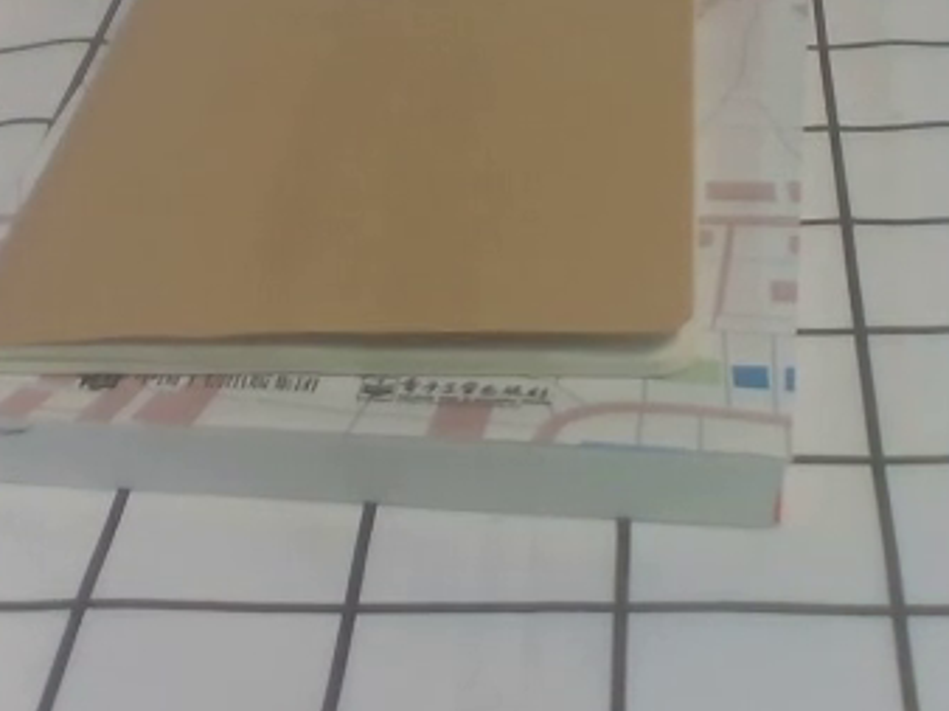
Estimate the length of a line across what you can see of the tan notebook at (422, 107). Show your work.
Physical size ≈ 14.1 cm
Edge pixels: (78, 110), (693, 106)
Apparent size = √((693 - 78)² + (110 - 106)²) = 615 px
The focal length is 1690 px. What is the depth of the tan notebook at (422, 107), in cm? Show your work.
Depth = focal length × physical size / apparent size = 1690 × 14.1 / 615 = 38.7 cm
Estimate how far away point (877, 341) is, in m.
0.353
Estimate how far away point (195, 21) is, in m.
0.418
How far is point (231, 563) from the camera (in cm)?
31.2
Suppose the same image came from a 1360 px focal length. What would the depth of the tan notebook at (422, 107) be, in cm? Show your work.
Depth = focal length × physical size / apparent size = 1360 × 14.1 / 615 = 31.2 cm
